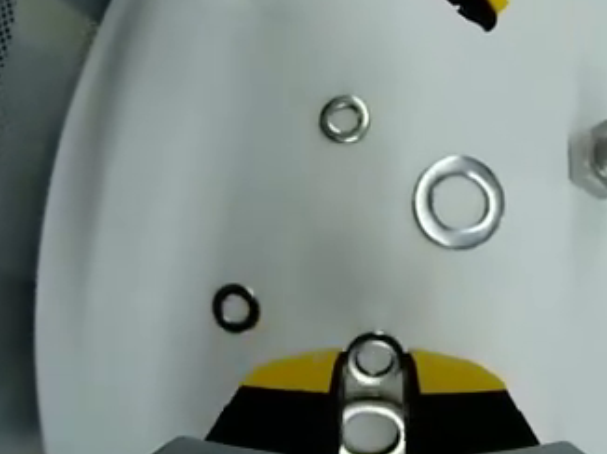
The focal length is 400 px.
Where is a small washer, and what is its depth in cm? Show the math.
Location: (457, 164)
Opposite edges: (458, 155), (458, 248)
Span in pixels = 248 - 155 = 93 px
Actual span ≈ 3.6 cm
Depth = focal length × actual span / span in pixels = 400 × 3.6 / 93 = 15.5 cm
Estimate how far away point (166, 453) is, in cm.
5.1
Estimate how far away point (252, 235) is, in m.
0.145
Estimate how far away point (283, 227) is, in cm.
14.5
